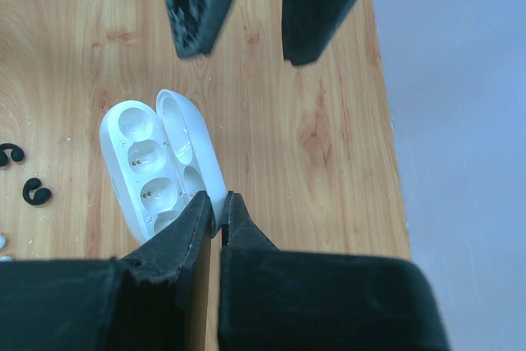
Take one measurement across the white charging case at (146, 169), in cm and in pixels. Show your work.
Actual span ≈ 4.5 cm
Endpoints: (111, 181), (212, 149)
Span in the image = sqrt((212 - 111)^2 + (181 - 149)^2) = 106 px
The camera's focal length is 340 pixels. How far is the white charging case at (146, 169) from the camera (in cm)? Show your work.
Depth = focal length * actual span / span in the image = 340 * 4.5 / 106 = 14.4 cm
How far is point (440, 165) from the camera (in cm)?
45.9
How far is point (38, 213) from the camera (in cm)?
32.2
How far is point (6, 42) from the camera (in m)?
0.35
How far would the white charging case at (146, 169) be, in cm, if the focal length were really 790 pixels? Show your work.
Depth = focal length * actual span / span in the image = 790 * 4.5 / 106 = 33.5 cm
